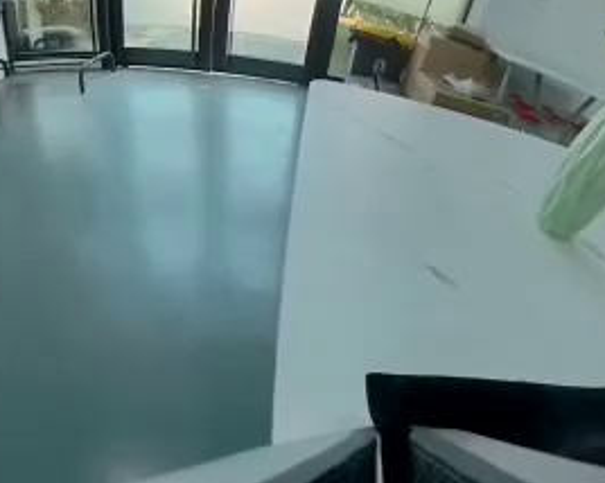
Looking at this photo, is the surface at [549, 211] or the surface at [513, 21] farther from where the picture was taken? the surface at [513, 21]
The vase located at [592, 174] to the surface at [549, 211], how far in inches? 2.0 inches
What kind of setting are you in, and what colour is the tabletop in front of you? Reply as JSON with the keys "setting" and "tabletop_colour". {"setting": "indoors", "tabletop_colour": "white"}
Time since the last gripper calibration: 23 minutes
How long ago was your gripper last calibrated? My gripper was last calibrated 23 minutes ago.
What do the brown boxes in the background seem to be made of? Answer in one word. Cardboard
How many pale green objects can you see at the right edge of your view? Just one
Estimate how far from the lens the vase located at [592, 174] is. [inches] 7.9 inches
